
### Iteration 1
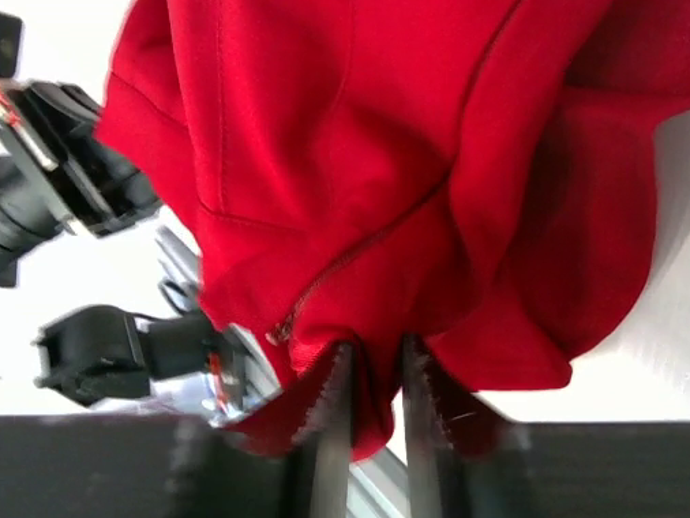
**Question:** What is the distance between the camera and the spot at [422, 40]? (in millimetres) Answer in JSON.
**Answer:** {"result_mm": 152}

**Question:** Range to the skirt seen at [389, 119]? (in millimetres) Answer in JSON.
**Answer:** {"result_mm": 165}


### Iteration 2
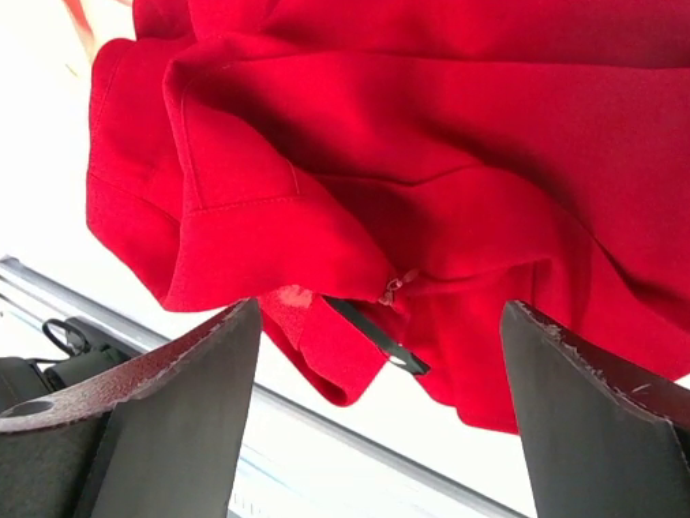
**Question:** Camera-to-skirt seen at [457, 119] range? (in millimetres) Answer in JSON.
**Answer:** {"result_mm": 228}


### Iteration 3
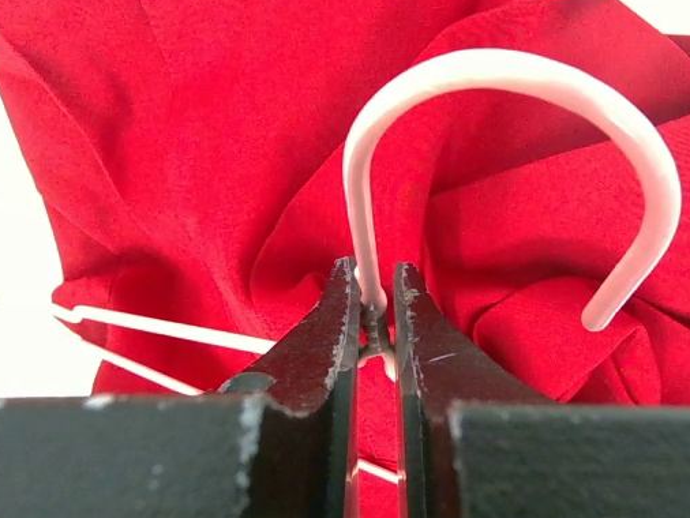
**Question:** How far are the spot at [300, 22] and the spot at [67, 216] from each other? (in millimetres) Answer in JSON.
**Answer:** {"result_mm": 167}

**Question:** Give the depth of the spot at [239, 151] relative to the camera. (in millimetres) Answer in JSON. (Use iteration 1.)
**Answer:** {"result_mm": 176}

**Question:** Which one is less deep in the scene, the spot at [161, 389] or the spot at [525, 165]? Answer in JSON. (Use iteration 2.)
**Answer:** {"result": "spot at [161, 389]"}

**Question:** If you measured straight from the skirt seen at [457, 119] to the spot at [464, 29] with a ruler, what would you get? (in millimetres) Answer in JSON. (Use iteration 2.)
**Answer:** {"result_mm": 36}

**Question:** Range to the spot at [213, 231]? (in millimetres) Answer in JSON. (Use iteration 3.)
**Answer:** {"result_mm": 242}

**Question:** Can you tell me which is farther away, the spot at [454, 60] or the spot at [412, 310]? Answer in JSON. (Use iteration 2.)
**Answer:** {"result": "spot at [412, 310]"}

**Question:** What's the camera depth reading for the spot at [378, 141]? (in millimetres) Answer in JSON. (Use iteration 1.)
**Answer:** {"result_mm": 163}

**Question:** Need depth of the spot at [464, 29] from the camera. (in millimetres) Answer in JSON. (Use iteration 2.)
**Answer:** {"result_mm": 220}

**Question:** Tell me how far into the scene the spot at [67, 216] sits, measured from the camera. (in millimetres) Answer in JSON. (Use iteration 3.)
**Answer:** {"result_mm": 293}

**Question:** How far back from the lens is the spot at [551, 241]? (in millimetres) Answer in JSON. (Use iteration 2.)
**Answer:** {"result_mm": 223}

